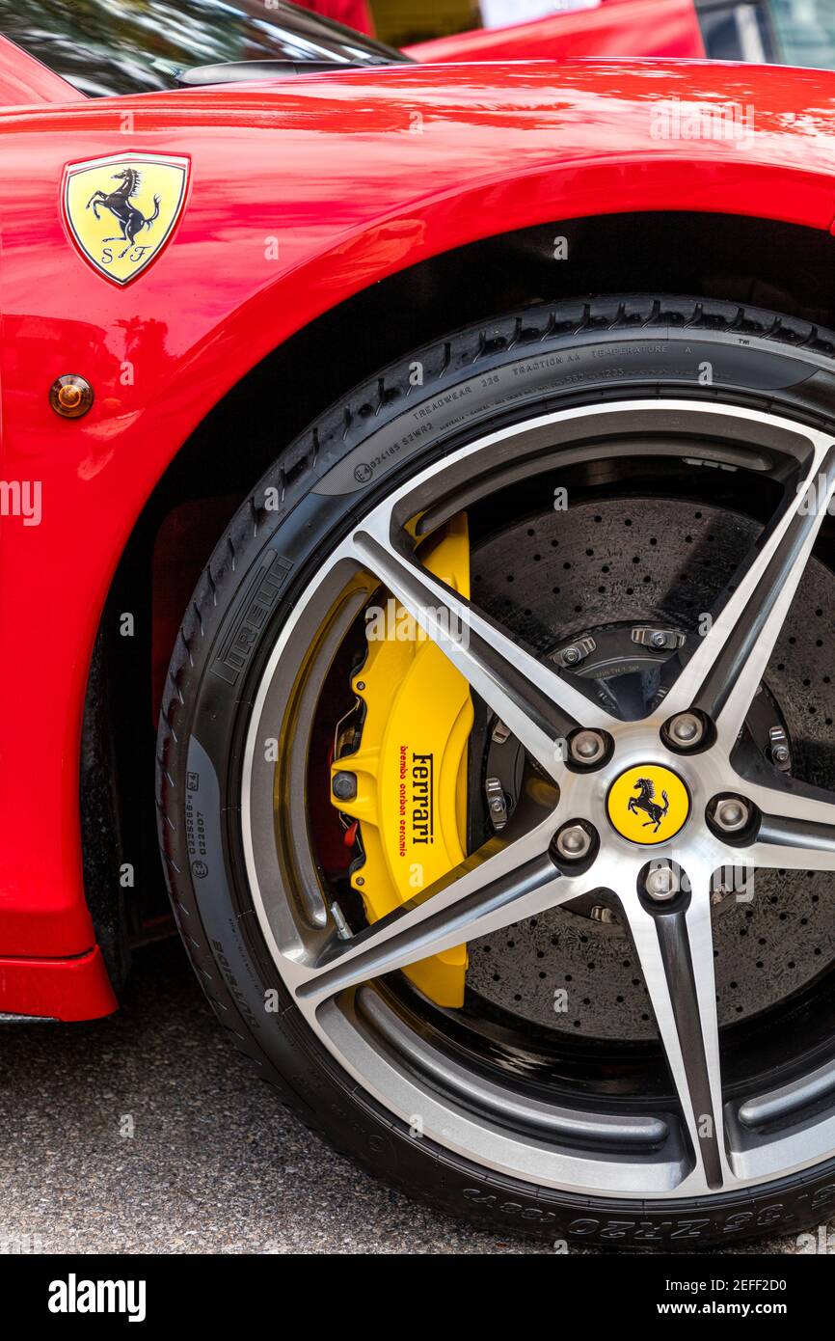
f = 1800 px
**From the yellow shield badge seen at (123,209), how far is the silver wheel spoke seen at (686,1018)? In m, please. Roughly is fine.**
0.7 m

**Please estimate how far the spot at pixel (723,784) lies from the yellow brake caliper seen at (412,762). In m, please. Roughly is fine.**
0.2 m

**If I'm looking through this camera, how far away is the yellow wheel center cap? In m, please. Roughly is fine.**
1.2 m

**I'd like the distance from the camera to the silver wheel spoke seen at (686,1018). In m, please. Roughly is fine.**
1.2 m

